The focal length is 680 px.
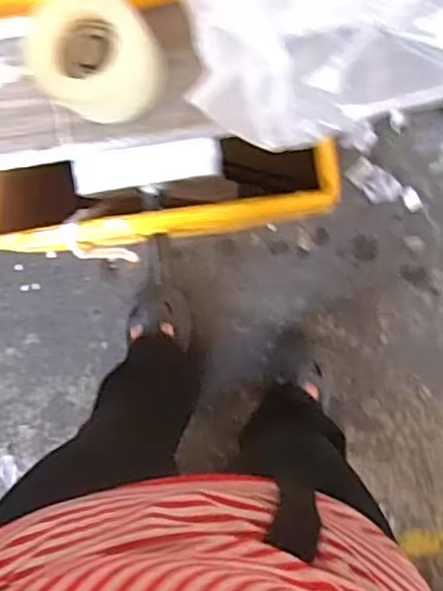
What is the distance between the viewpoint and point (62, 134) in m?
0.451

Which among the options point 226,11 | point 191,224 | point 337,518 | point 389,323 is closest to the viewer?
point 226,11

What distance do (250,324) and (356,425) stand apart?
0.251m

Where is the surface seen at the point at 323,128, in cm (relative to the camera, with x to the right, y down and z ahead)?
(6.0, -9.8, 38.7)

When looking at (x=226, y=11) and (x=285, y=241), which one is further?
(x=285, y=241)

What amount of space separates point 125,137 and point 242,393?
2.736ft

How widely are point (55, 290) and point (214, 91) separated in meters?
0.955

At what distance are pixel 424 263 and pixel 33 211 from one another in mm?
673

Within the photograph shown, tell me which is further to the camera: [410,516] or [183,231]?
[410,516]

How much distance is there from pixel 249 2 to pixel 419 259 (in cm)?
90.4

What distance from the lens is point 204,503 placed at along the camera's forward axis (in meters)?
0.437

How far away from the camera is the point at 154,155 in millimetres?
879

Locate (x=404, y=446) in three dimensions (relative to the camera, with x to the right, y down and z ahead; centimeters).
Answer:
(31.9, 25.7, 121.2)

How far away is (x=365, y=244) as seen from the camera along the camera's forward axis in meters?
1.190

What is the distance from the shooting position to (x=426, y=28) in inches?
14.81

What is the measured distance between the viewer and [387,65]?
40.9cm

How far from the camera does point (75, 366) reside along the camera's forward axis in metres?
1.285

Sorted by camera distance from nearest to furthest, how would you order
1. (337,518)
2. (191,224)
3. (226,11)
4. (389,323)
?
(226,11) → (337,518) → (191,224) → (389,323)

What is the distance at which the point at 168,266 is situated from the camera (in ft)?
3.976

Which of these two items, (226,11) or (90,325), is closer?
(226,11)

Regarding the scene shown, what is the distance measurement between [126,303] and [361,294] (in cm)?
42.7

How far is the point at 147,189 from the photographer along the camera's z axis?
88.0 cm

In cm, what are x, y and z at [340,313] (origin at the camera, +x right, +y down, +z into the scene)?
(21.1, 2.9, 121.0)
